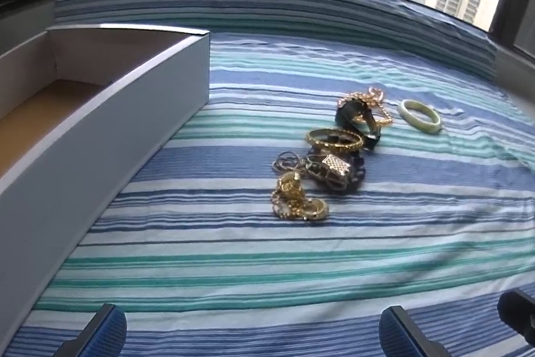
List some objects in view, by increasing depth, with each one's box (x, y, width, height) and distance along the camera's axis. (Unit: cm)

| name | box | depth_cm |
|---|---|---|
| gold jewelry | [271, 171, 57, 51] | 29.3 |
| gold jewelry | [305, 128, 59, 24] | 33.8 |
| black bracelet | [335, 97, 46, 53] | 38.1 |
| jade bangle | [398, 99, 44, 35] | 40.8 |
| gold jewelry | [337, 87, 57, 40] | 45.2 |

